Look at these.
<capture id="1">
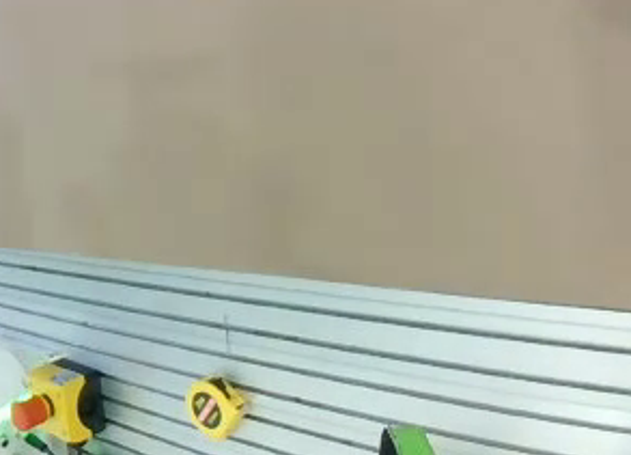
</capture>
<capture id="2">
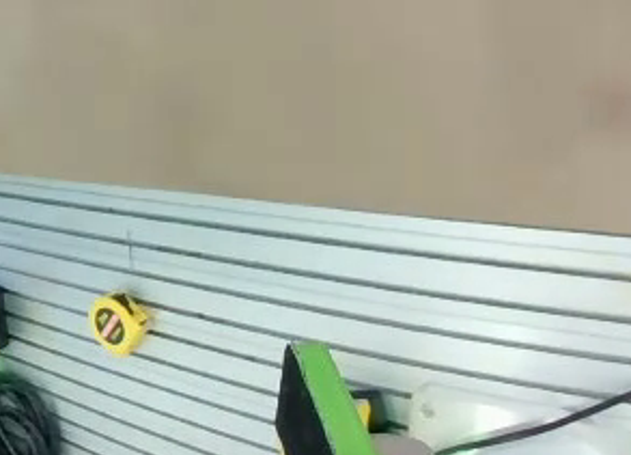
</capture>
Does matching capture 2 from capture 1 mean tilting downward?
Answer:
yes
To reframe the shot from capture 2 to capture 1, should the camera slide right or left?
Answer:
left
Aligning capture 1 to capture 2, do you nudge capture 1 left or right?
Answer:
left
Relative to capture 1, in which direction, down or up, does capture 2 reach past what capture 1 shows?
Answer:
down
